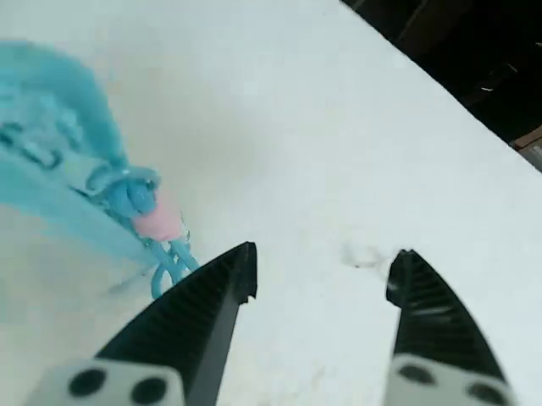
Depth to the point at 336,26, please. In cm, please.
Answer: 36.4 cm
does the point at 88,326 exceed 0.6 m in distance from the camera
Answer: No
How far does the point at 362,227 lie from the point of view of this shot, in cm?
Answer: 29.8 cm
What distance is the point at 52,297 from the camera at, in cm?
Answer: 24.3 cm
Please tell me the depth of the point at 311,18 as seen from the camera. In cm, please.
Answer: 36.3 cm
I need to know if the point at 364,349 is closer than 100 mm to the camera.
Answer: No
